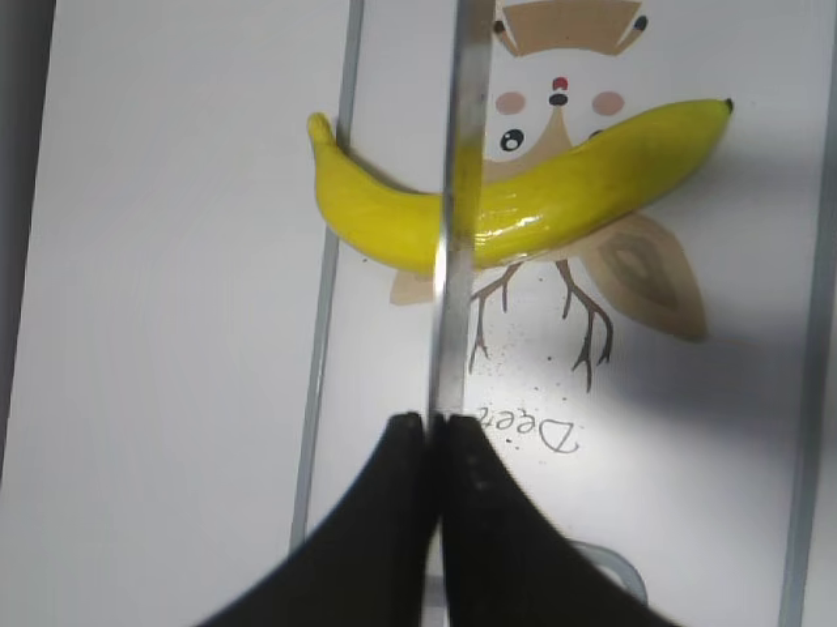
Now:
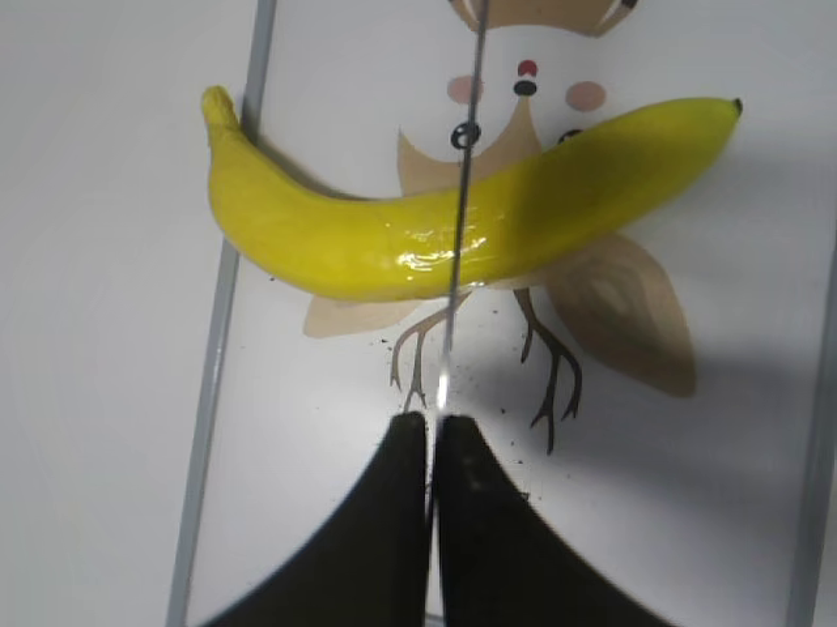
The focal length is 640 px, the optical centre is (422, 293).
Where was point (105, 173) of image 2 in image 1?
[233, 185]
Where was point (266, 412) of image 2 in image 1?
[361, 365]
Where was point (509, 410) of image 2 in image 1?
[554, 358]
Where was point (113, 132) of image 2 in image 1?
[238, 153]
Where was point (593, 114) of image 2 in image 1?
[614, 117]
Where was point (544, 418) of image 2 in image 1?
[583, 363]
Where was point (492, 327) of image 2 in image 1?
[538, 291]
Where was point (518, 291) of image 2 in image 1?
[559, 262]
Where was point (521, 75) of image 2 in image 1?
[554, 89]
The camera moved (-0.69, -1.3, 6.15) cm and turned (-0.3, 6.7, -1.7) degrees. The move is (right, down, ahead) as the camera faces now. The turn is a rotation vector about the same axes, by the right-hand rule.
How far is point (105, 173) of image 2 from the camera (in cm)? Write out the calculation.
Match in image 1: (233, 185)
Lens distortion: small
Without the rotation = (233, 185) rotated by (0.3, -6.7, 1.7) degrees = (152, 170)
Shift in x = 152 - 105 = 47 px
Pixels from centre = 152 - 422 = -270 px
Depth = (focal length * move right - pixels from centre * move ahead) / shift = (640 * (-0.69) - (-270) * 6.15) / 47 = (-441.6 - (-1660.5)) / 47 = 1218.9 / 47 = 25.9 cm
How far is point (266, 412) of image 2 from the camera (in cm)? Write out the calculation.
Match in image 1: (361, 365)
Lens distortion: small
Without the rotation = (361, 365) rotated by (0.3, -6.7, 1.7) degrees = (282, 360)
Shift in y = 360 - 412 = -52 px
Pixels from centre = 360 - 293 = 67 px
Depth = (focal length * move down - pixels from centre * move ahead) / shift = (640 * (-1.3) - 67 * 6.15) / (-52) = (-832 - 412.05) / (-52) = -1244.05 / (-52) = 23.9 cm
